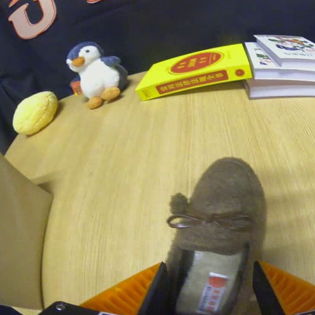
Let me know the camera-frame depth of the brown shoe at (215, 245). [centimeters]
~13 centimeters
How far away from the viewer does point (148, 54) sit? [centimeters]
~65 centimeters
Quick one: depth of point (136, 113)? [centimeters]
~47 centimeters
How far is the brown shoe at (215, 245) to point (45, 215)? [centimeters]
~33 centimeters
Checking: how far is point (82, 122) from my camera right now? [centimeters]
~55 centimeters
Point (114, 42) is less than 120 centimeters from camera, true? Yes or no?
yes
